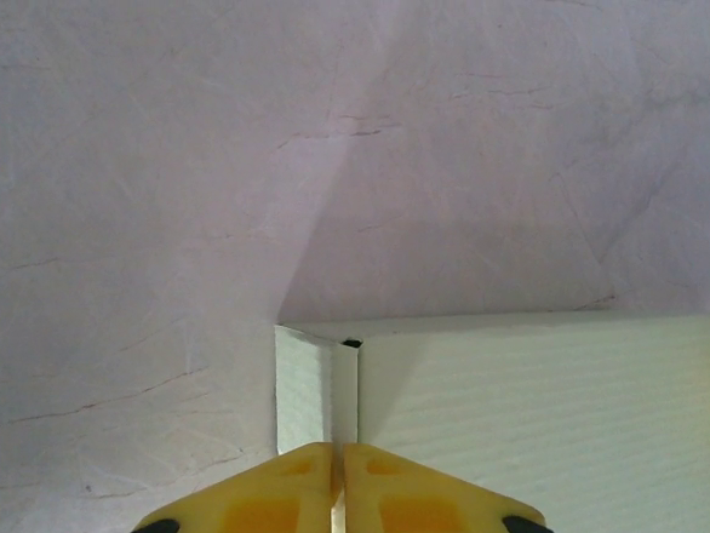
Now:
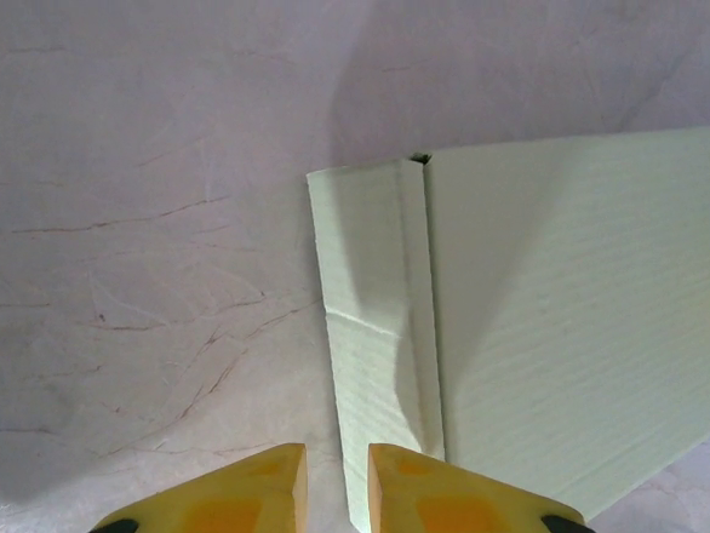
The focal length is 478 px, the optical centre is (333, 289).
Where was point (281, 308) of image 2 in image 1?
[259, 461]
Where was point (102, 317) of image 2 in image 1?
[88, 488]
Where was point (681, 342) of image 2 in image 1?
[664, 485]
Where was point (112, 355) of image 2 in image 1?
[97, 521]
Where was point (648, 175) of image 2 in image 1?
[614, 335]
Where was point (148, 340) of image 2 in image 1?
[131, 504]
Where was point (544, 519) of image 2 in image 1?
on the gripper
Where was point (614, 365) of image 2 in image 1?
[587, 520]
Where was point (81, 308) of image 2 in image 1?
[70, 482]
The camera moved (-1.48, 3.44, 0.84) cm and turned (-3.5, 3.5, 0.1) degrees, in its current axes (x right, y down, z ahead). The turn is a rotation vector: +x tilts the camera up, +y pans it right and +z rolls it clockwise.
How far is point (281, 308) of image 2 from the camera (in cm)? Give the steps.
In image 1: (259, 461)
Lens distortion: small
Corrected for the turn = (259, 461) rotated by (3.5, -3.5, -0.1) degrees = (231, 431)
Parallax in y = 431 - 308 = 123 px
Pixels from centre = 431 - 289 = 142 px
Depth = (focal length * move down - pixels from centre * move ahead) / parallax = (478 * 3.44 - 142 * 0.84) / 123 = (1644.32 - 119.28) / 123 = 1525.04 / 123 = 12.4 cm
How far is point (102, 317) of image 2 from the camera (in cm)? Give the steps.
In image 1: (88, 488)
Lens distortion: small
Corrected for the turn = (88, 488) rotated by (3.5, -3.5, -0.1) degrees = (57, 461)
Parallax in y = 461 - 317 = 144 px
Pixels from centre = 461 - 289 = 172 px
Depth = (focal length * move down - pixels from centre * move ahead) / parallax = (478 * 3.44 - 172 * 0.84) / 144 = (1644.32 - 144.48) / 144 = 1499.84 / 144 = 10.4 cm
